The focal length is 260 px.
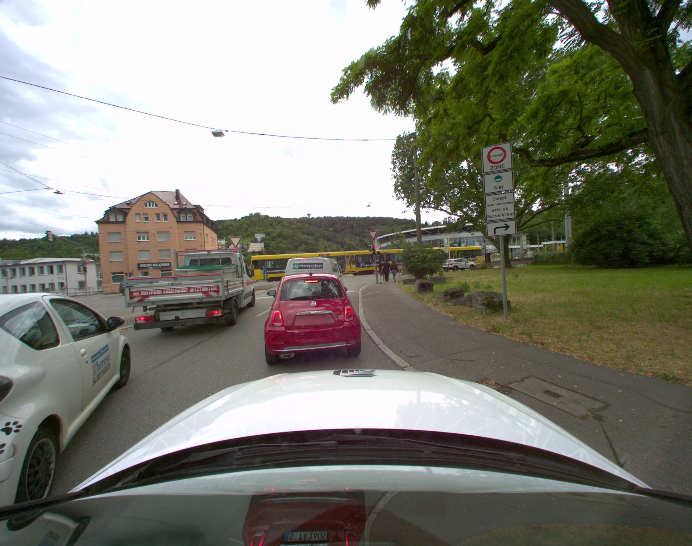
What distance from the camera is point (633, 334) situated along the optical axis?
4234mm

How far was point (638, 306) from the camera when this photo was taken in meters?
5.81

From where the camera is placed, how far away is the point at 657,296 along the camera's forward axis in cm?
672

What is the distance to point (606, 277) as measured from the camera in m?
11.9

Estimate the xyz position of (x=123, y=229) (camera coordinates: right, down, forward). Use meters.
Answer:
(-38.44, -7.07, 43.70)

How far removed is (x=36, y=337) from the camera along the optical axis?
6.14 feet

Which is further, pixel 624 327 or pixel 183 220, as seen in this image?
pixel 183 220

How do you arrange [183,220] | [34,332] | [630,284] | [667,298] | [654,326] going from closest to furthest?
1. [34,332]
2. [654,326]
3. [667,298]
4. [630,284]
5. [183,220]

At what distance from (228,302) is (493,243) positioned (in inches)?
942

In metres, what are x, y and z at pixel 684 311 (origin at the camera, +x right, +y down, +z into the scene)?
(6.71, 0.79, 5.21)

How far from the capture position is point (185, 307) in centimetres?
649

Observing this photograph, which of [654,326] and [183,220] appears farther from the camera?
[183,220]

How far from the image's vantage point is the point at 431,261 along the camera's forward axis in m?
17.7

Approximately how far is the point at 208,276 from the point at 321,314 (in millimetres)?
5593

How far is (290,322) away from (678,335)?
19.7 feet

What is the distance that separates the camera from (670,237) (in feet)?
60.2

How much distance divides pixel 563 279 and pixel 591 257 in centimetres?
1246

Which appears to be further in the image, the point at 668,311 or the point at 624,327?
the point at 668,311

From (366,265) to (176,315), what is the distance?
3085 centimetres

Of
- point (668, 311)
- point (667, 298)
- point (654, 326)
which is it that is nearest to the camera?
point (654, 326)

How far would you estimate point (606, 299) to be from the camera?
21.9 ft

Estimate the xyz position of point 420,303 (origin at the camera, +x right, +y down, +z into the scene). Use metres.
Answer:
(2.51, 1.12, 9.25)

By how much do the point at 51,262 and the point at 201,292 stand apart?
85.4m
